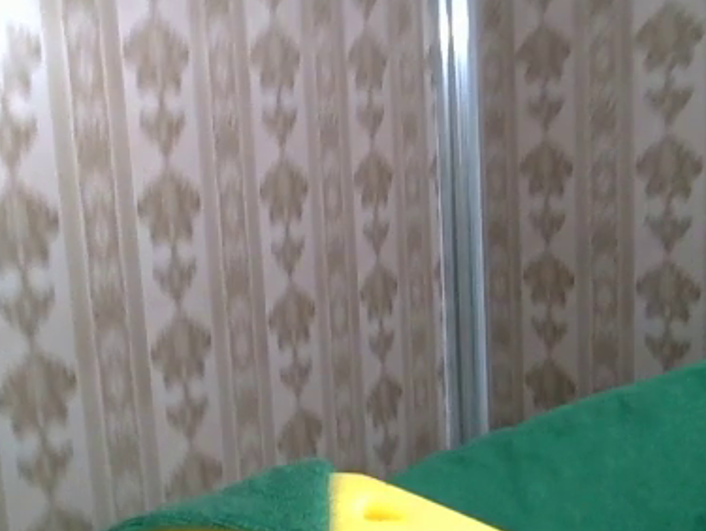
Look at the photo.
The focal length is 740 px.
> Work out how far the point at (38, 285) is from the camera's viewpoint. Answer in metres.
0.574 metres
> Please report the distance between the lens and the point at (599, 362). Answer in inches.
34.6 inches
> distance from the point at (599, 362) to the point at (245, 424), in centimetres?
42.2 centimetres
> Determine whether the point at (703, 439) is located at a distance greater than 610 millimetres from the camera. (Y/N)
N
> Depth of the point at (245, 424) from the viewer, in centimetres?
74.8 centimetres
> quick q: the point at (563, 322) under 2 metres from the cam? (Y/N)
Y
